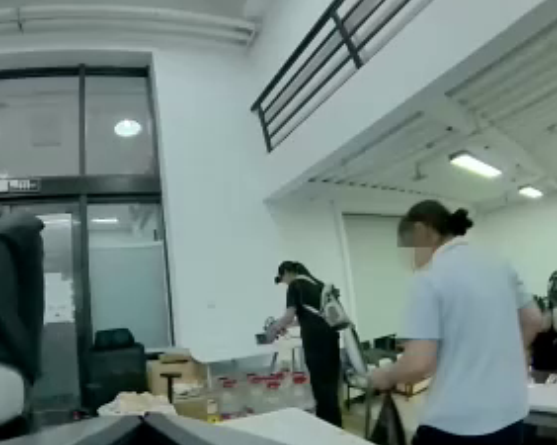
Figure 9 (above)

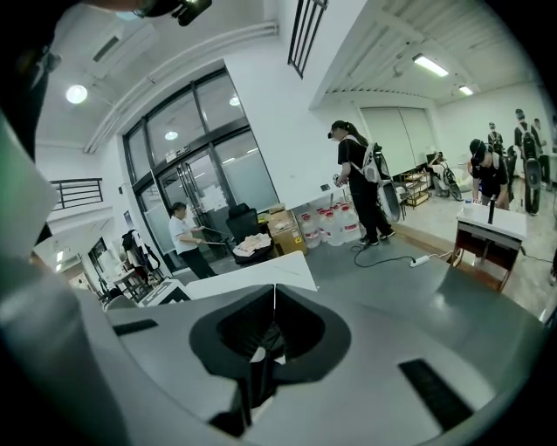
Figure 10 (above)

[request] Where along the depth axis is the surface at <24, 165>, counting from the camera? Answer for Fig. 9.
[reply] It's roughly 2.51 metres from the lens.
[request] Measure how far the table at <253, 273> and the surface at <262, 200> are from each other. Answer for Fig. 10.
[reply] About 2.29 metres, straight-line.
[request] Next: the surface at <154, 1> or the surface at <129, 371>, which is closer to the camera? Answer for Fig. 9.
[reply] Pretty sure it's the surface at <129, 371>.
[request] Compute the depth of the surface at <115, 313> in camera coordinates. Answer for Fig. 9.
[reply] 2.66 metres from the camera.
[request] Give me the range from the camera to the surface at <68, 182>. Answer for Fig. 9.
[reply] Roughly 2.67 metres from the viewpoint.
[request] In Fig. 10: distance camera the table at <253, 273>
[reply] Somewhere near 0.57 metres.
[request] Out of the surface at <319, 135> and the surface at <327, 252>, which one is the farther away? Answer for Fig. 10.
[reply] The surface at <319, 135> is further.
